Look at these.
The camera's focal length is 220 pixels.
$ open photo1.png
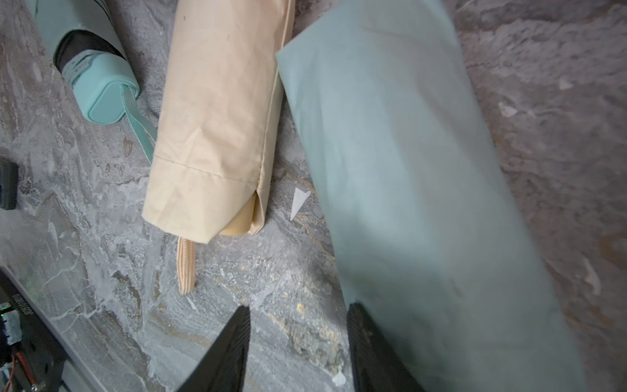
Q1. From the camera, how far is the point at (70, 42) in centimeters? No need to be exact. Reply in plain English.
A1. That's 17 cm.

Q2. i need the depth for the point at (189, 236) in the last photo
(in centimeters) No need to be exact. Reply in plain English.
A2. The point at (189, 236) in the last photo sits about 11 cm away.

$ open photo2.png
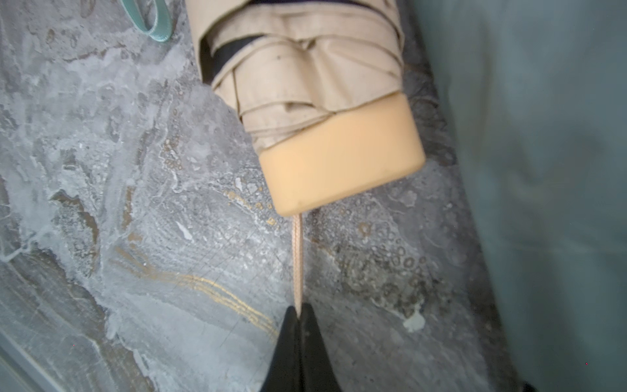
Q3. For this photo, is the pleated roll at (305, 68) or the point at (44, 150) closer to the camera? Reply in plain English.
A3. The pleated roll at (305, 68) is closest.

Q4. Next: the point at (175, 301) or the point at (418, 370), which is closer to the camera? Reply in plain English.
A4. Should be the point at (418, 370).

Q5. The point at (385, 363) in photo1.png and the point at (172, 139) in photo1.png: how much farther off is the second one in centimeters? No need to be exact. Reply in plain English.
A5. Something like 5 cm.

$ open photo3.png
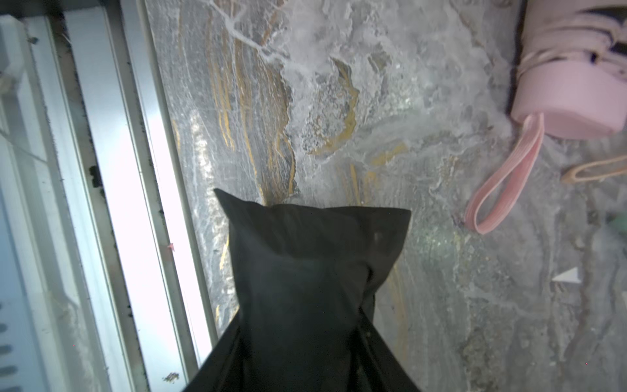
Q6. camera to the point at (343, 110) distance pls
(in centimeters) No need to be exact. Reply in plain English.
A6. Approximately 13 cm.

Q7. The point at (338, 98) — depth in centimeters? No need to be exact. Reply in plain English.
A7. Its depth is about 13 cm.

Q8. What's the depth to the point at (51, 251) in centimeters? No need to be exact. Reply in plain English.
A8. Somewhere near 12 cm.

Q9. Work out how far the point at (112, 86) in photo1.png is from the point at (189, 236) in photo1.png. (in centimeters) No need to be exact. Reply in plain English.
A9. Around 15 cm.

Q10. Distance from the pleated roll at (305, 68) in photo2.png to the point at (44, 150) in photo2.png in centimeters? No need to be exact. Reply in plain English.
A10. Approximately 18 cm.

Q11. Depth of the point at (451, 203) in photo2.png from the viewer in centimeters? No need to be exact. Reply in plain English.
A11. Roughly 9 cm.

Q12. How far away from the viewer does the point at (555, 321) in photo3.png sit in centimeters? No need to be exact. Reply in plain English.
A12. 14 cm, roughly.

